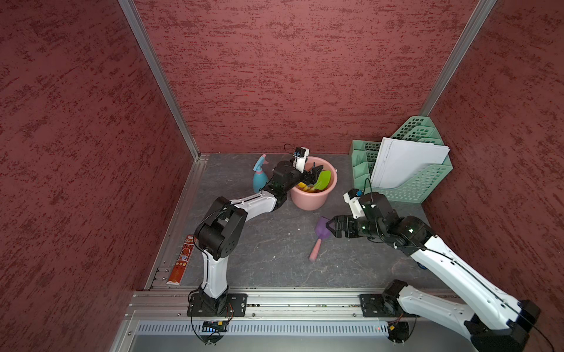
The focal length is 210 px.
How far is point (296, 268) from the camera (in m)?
0.839
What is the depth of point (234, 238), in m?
0.524
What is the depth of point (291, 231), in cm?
93.7
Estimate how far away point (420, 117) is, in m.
1.027
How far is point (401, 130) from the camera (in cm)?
110.1
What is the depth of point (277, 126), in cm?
111.6
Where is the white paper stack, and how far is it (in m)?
(394, 162), 0.925 m
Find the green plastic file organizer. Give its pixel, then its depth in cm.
(408, 167), 93.3 cm
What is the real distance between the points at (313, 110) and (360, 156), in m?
0.372
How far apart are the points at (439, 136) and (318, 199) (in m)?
0.604
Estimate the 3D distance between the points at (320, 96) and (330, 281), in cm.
79.0
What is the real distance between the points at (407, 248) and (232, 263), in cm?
64.3
